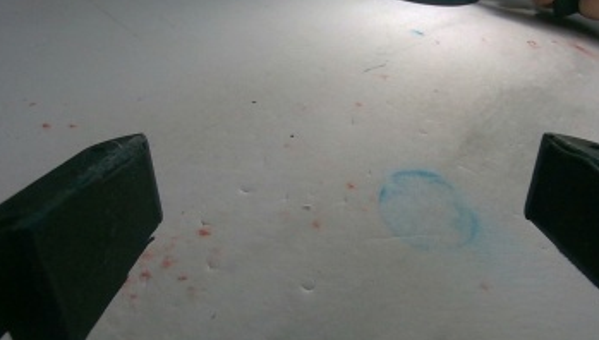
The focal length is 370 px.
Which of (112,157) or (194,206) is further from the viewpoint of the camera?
(194,206)

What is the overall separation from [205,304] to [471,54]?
11.03 inches

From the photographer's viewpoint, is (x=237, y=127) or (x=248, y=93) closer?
(x=237, y=127)

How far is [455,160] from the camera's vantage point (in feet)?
0.647

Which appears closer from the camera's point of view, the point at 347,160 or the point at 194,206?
the point at 194,206

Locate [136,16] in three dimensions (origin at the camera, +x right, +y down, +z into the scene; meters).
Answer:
(-0.131, -0.124, 0.308)

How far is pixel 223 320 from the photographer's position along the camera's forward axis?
12.8cm

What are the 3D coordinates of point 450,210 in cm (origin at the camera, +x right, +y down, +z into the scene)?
(7.1, 1.9, 17.1)

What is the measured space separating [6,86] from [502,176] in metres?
0.281

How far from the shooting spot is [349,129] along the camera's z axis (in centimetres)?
21.3

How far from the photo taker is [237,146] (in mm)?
196

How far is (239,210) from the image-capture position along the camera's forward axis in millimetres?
165

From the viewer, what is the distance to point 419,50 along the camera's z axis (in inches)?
11.63

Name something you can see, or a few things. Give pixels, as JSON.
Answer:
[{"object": "blue ring", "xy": [428, 210]}]

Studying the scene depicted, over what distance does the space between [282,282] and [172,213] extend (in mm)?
57

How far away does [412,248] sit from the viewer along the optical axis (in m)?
0.154

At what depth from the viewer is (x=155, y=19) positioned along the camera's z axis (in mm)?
307

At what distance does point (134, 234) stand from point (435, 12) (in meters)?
0.375
